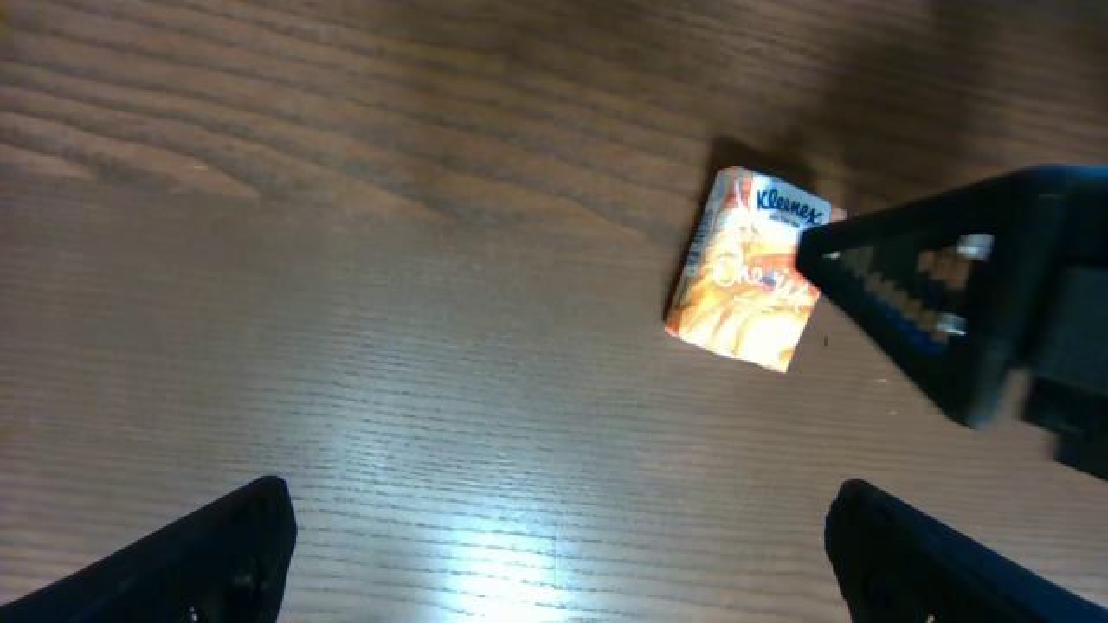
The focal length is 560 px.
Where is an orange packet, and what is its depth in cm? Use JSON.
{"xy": [745, 295], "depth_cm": 23.1}
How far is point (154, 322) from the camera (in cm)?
22.6
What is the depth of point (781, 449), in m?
0.27
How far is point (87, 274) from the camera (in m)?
0.22
